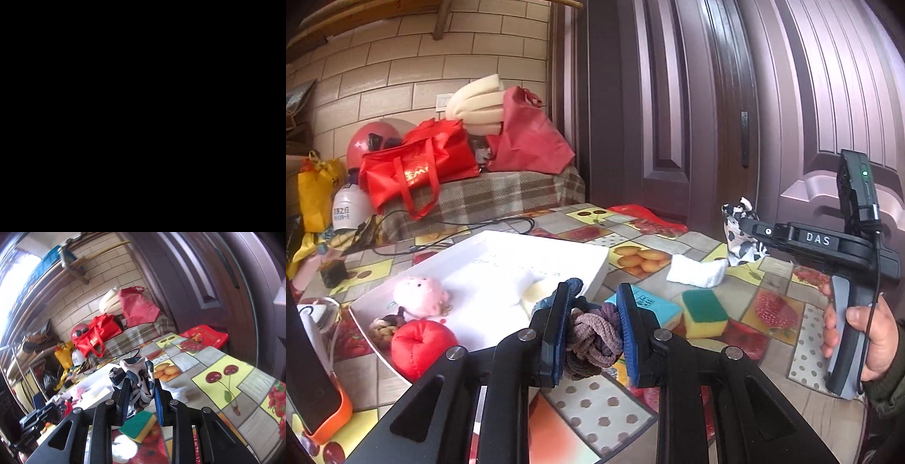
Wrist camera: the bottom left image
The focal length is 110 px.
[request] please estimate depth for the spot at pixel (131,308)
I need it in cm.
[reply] 76.7 cm
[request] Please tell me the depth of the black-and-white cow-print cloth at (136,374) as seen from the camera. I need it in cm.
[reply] 11.1 cm
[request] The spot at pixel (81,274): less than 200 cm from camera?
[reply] Yes
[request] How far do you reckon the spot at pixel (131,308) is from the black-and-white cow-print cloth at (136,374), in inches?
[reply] 29.4 in
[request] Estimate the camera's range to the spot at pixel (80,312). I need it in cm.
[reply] 105.6 cm
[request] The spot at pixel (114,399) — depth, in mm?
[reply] 85 mm
